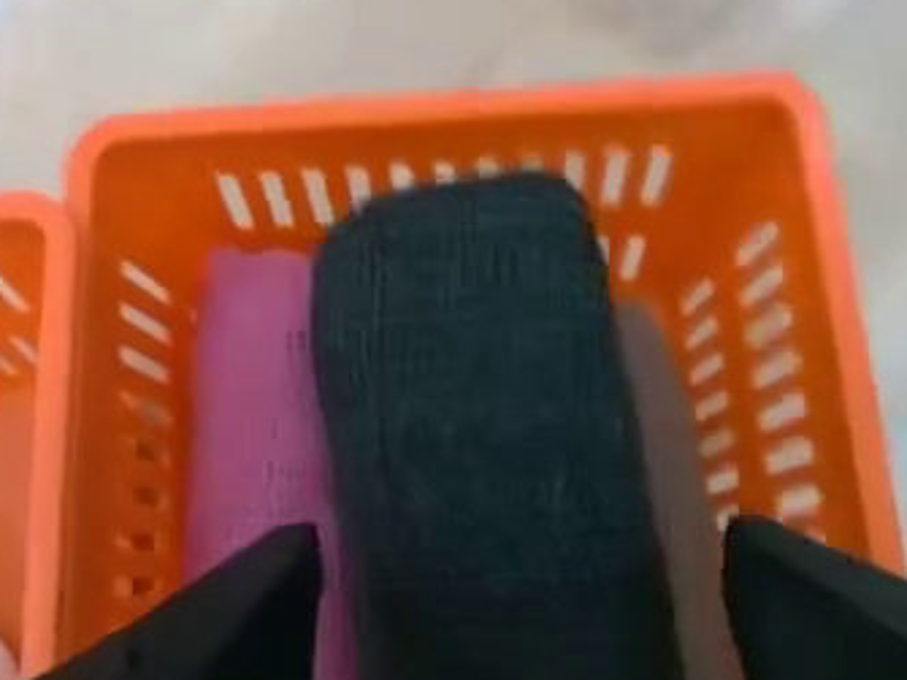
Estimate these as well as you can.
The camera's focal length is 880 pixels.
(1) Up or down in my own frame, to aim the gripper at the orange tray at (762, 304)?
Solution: up
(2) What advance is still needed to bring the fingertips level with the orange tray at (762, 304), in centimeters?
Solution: 3.8 cm
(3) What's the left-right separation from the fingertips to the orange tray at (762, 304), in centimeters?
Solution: 4.0 cm right
